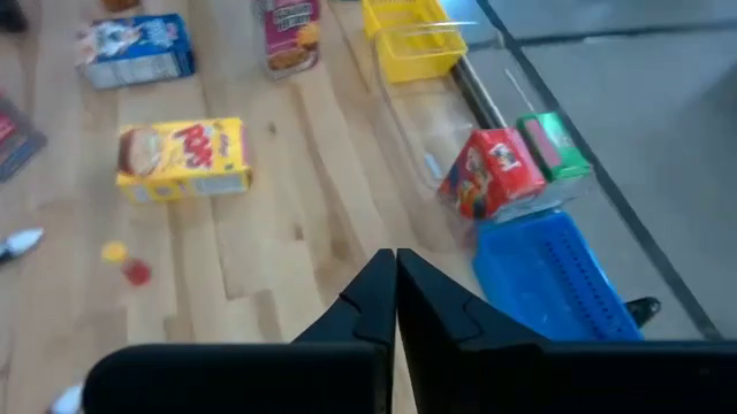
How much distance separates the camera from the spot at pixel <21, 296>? It's 33.8cm away.
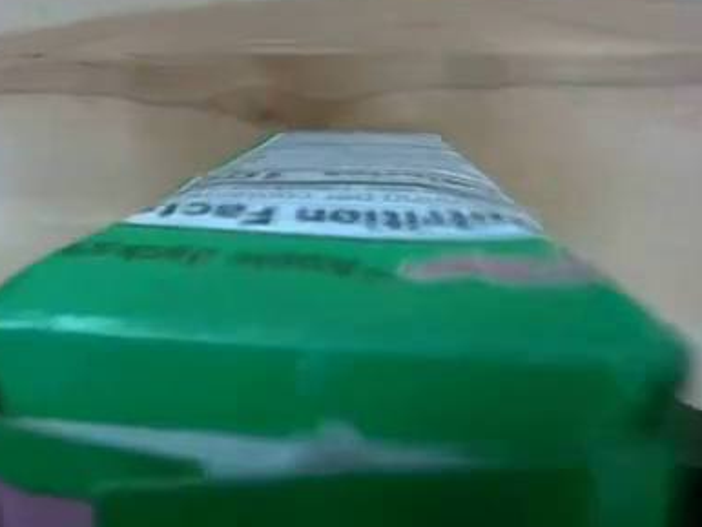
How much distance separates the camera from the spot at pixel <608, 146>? It's 14.5cm away.
